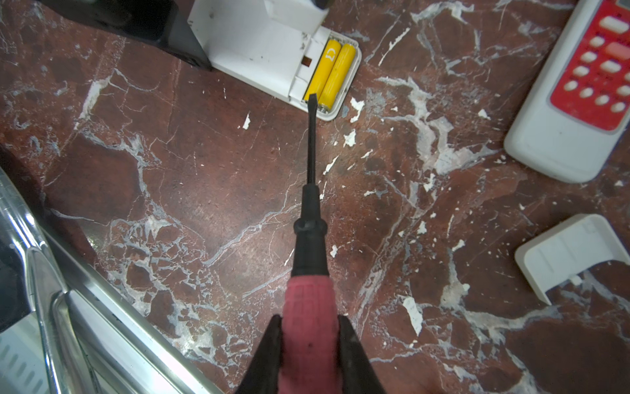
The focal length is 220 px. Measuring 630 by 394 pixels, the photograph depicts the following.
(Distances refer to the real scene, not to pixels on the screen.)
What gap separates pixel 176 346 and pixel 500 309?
0.848 feet

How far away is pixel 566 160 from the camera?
139 millimetres

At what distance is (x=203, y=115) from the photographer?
0.182 meters

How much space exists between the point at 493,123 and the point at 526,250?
0.277 feet

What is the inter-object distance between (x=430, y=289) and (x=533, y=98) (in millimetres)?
138

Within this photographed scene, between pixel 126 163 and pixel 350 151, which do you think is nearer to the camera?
pixel 350 151

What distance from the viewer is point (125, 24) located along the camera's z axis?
10.6cm

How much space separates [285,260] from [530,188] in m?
0.184

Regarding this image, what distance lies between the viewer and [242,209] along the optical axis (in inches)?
7.12

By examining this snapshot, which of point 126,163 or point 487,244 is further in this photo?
point 126,163

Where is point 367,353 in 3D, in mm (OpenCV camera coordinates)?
(47, 113, 172)

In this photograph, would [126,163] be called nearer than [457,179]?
No

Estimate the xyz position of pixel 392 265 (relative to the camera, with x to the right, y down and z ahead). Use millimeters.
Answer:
(65, 47, 169)

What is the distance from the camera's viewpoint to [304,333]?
7.6cm

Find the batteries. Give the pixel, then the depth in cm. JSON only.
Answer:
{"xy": [328, 73], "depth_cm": 15.8}

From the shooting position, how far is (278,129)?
0.176 metres

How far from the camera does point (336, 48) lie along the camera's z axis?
15.4cm

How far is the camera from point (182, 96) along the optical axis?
0.603ft
